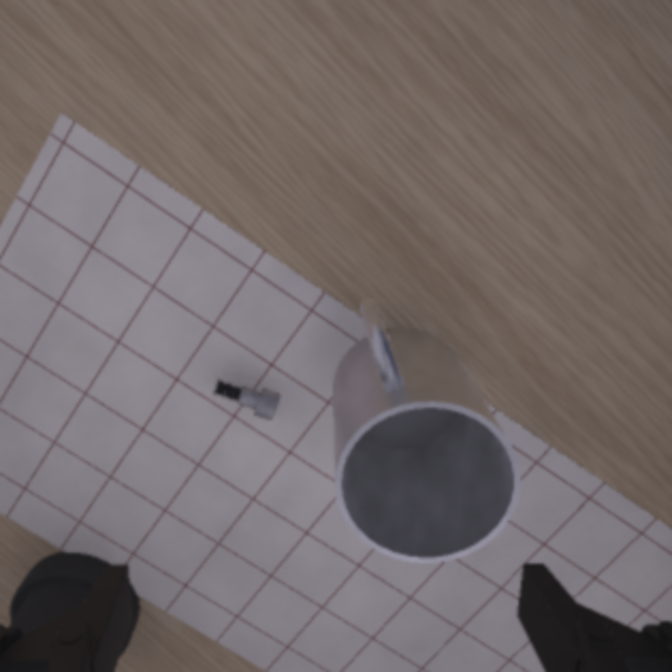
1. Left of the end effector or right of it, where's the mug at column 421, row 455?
right
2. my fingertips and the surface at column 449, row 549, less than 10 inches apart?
Yes
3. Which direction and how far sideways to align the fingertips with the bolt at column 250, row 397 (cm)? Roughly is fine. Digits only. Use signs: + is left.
3
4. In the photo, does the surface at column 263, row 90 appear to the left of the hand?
Yes
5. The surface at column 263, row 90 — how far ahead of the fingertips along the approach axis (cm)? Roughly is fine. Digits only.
24
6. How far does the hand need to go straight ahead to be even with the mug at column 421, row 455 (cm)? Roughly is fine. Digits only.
21
